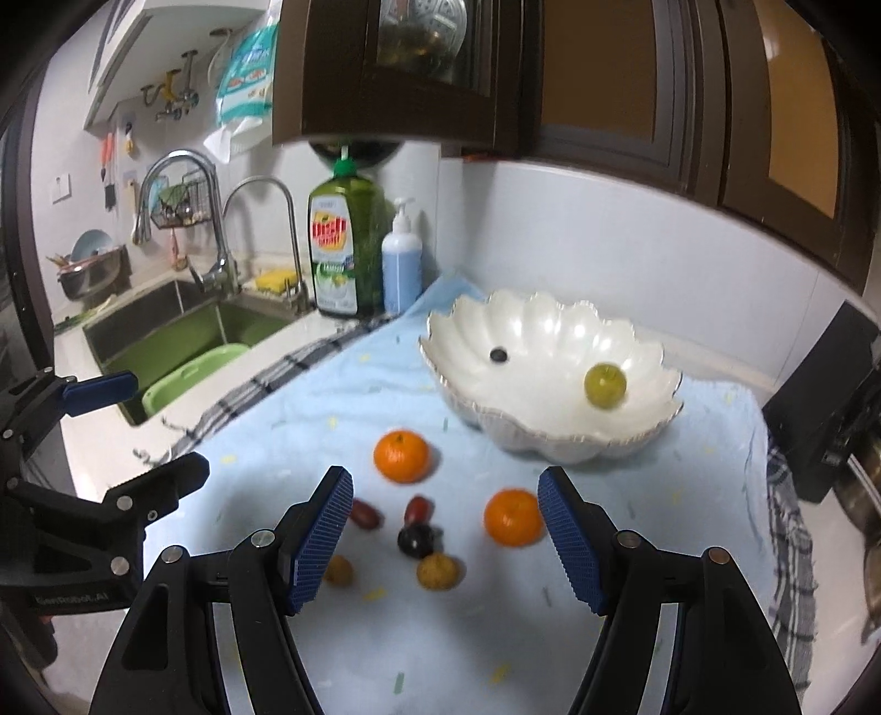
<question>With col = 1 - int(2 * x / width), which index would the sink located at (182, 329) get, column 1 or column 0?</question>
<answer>Column 1</answer>
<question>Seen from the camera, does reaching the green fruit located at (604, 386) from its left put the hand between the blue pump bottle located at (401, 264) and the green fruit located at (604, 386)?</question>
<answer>Yes</answer>
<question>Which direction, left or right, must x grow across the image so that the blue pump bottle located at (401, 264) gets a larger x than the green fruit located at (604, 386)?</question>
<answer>Left</answer>
